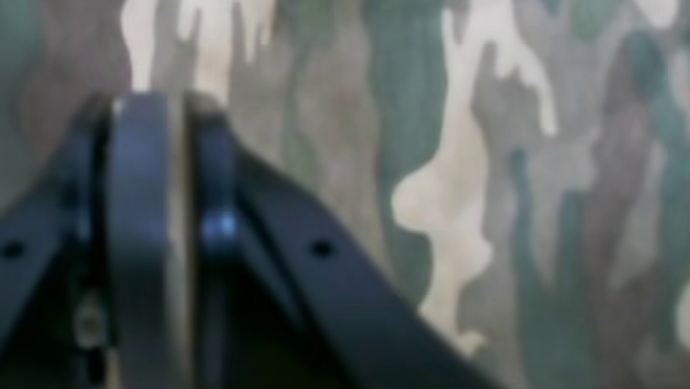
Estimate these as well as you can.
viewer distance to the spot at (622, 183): 20.0 cm.
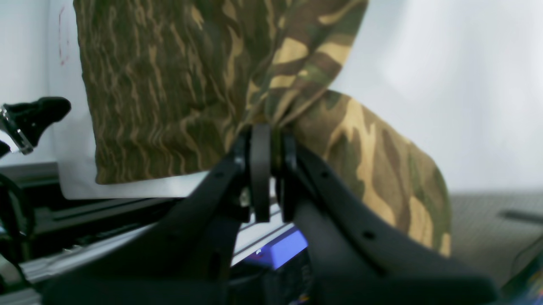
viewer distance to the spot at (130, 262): 5.0 cm.
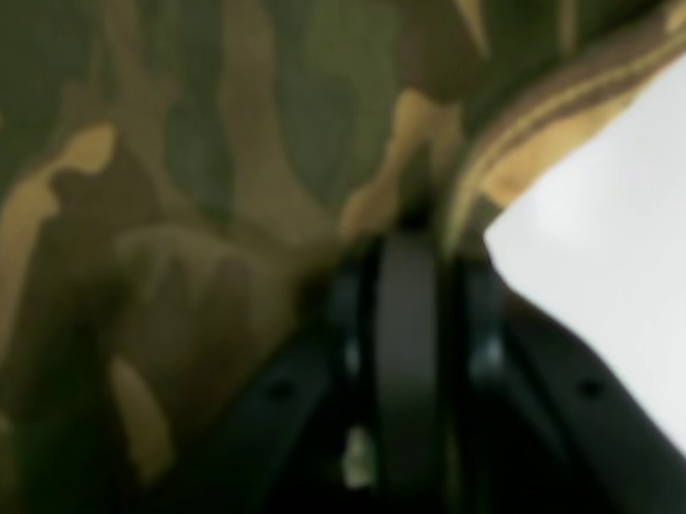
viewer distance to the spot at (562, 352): 8.7 cm.
